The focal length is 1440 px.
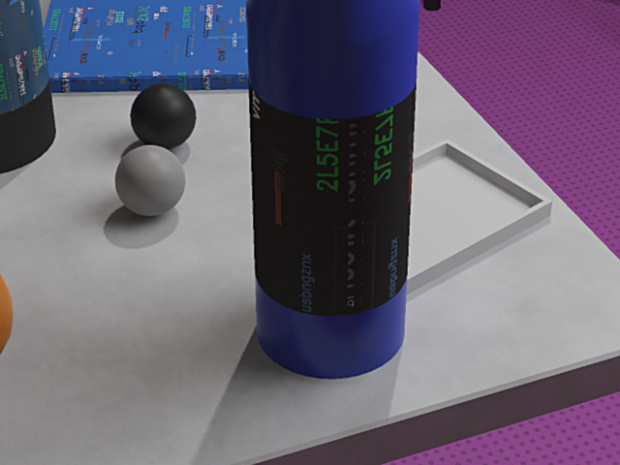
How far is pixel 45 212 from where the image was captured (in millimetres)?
823

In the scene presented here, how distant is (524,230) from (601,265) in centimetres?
5.0

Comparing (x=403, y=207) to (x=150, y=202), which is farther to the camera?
(x=150, y=202)

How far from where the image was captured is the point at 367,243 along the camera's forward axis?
0.664m

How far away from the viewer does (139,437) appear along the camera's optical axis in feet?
2.219

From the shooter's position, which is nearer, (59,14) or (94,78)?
(94,78)

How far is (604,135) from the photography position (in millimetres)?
2052

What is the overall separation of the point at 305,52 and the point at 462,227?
232 millimetres

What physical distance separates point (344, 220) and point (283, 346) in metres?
0.087

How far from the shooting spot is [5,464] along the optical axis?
2.173 ft

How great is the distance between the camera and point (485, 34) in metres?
2.293

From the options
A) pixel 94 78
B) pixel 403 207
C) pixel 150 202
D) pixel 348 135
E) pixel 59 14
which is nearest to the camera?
pixel 348 135

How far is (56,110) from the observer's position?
0.912 m

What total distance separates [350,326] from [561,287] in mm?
138

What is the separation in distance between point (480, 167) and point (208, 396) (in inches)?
9.46

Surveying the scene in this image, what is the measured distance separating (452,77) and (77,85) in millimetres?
1316

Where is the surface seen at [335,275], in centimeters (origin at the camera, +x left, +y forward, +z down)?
(-1.2, 67.0, 2.0)

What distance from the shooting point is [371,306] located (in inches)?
27.06

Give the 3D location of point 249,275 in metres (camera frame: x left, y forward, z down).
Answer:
(0.033, 0.775, 0.023)

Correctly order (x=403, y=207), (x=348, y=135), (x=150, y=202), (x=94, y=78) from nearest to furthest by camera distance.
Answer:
1. (x=348, y=135)
2. (x=403, y=207)
3. (x=150, y=202)
4. (x=94, y=78)

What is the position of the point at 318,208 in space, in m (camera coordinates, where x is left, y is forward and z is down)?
(-0.004, 0.648, -0.011)

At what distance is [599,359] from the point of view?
0.721 m

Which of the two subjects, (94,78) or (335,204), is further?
(94,78)
